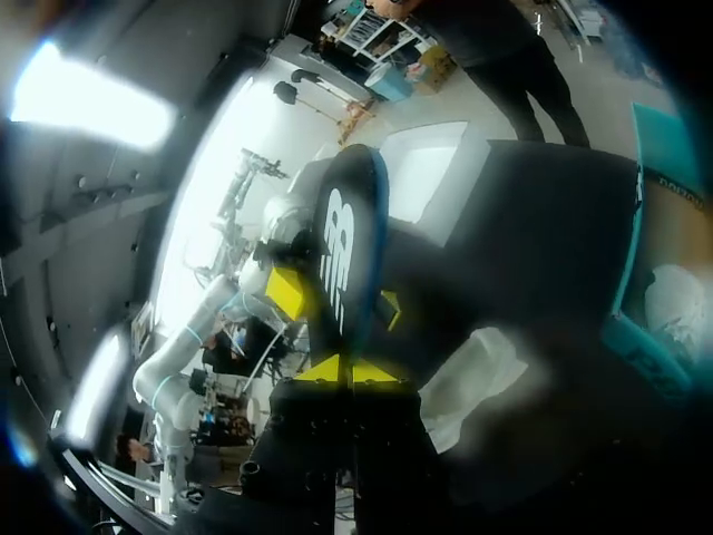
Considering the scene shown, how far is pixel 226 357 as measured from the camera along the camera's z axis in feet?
7.75

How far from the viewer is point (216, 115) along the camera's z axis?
3217 millimetres

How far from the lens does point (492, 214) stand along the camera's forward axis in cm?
39.9

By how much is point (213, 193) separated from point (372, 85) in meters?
3.41

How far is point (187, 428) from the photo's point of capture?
16.09 inches

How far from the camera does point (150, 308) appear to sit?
3614 mm

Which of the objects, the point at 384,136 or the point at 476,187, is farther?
the point at 384,136

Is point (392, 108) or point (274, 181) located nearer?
point (392, 108)

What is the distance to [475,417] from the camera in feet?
0.94

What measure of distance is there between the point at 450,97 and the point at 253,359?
3.71 m

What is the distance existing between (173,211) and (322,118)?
348.1 cm

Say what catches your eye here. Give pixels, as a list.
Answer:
- insole [344,244]

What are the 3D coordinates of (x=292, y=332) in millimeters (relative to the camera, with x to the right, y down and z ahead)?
(-545, 601, 2167)

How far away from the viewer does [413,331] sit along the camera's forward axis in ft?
1.57

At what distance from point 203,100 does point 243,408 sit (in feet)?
20.27

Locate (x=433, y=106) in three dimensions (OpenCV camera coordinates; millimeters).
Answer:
(1024, -1975, 2201)

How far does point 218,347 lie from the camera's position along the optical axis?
235.0 cm
